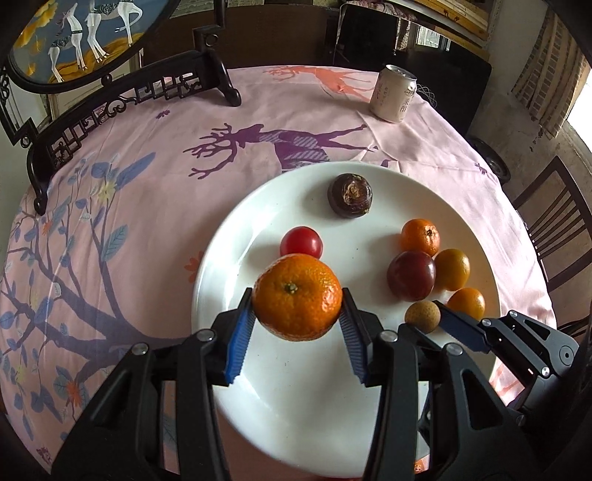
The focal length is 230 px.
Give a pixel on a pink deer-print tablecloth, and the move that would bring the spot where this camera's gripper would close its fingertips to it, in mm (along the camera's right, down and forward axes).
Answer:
[147,184], offset (-161, -89, 75)

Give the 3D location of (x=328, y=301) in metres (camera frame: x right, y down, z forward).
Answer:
(0.014, 0.030, 0.098)

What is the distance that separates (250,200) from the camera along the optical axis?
0.167m

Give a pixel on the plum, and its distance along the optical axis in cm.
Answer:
[411,275], 14.6 cm

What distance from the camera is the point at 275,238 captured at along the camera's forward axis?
0.590ft

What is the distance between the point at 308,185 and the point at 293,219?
0.033 meters

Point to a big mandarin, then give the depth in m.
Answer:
[298, 297], 0.097 m

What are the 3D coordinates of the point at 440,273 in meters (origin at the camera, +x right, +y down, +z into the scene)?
(0.122, 0.032, 0.162)

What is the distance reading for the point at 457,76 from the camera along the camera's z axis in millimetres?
756

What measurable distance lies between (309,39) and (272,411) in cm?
110.7

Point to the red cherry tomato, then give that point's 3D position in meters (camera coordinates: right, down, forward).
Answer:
(300, 242), at (0.004, 0.006, 0.156)

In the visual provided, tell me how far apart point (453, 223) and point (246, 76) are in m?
0.441

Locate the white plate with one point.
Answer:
(370, 425)

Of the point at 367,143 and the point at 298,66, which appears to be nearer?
the point at 367,143

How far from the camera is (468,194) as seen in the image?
0.247 m

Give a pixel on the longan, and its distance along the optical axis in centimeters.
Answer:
[423,316], 12.6 centimeters

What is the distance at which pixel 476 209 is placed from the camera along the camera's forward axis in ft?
0.771

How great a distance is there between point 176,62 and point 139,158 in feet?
0.564

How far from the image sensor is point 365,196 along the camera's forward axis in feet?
0.619

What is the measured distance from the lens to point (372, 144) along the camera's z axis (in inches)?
10.77

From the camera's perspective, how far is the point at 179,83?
0.279 metres

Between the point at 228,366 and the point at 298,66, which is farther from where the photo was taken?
the point at 298,66

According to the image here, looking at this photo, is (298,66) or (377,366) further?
(298,66)
